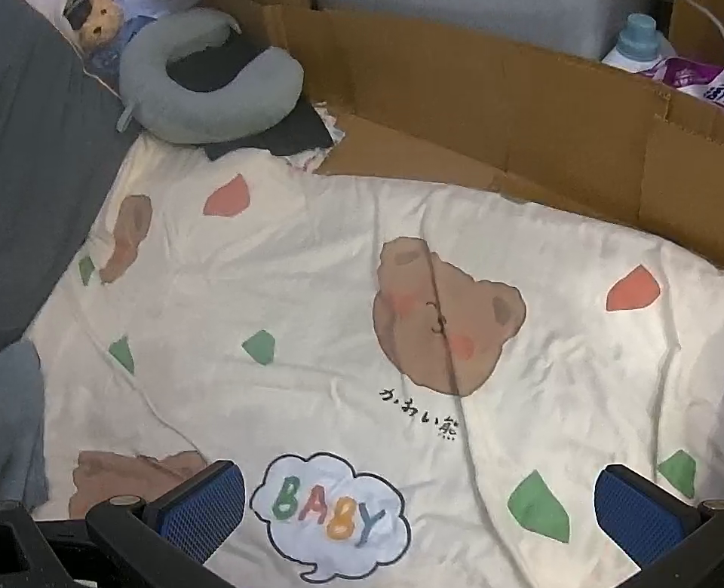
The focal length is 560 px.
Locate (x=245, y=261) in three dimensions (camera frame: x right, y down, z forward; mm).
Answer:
(-161, -45, 762)

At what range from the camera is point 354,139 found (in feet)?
2.936

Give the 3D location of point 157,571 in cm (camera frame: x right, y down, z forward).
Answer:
(-3.0, 3.8, 6.8)

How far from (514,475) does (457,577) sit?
12.0cm

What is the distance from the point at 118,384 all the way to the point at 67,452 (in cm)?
12.2

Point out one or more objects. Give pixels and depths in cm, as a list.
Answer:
- cloud bubble (332,517): 55.0 cm
- cream bear-print sheet (300,307): 70.9 cm
- grey neck pillow (210,81): 81.6 cm

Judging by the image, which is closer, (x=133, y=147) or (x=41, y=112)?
(x=41, y=112)

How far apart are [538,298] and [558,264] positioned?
5.7cm

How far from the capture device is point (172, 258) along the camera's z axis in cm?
78.3

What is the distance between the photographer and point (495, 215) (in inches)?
28.55

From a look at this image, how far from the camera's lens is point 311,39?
2.711 feet

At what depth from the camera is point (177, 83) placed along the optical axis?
798 millimetres

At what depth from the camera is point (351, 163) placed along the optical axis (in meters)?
0.862

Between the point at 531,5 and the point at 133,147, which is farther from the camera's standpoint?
the point at 133,147

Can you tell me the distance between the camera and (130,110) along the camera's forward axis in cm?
77.4

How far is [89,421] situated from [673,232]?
0.808 m

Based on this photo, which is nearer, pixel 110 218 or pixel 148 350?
pixel 148 350

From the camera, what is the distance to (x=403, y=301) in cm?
67.7
